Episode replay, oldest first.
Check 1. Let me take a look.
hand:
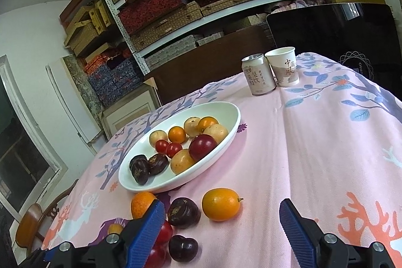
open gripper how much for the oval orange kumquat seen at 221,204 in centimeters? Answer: 4.1 cm
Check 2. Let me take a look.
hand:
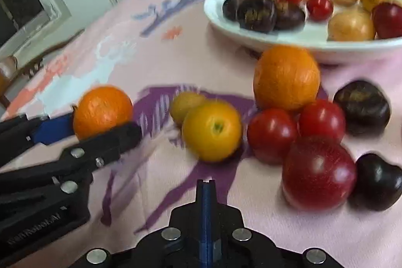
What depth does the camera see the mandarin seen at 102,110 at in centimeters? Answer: 13.5 cm
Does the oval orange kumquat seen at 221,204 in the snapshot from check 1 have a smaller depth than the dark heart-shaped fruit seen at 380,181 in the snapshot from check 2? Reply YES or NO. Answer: NO
